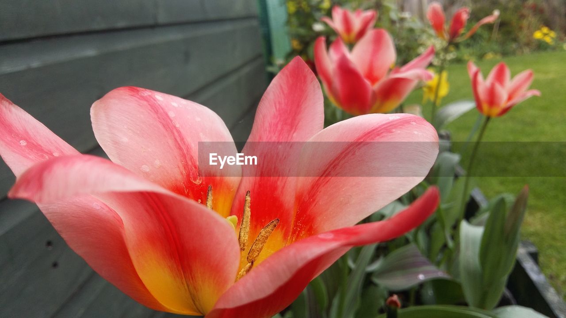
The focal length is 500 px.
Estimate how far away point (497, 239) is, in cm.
39.5
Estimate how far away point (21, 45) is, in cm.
31.2
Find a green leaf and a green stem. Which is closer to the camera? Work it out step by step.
Green leaf: at (500, 247), depth: about 39.5 cm
Green stem: at (470, 167), depth: about 52.4 cm
Comparison: 39.5 < 52.4
Closer: green leaf
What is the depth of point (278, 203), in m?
0.217
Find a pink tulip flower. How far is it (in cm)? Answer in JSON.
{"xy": [368, 73], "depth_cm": 41.5}
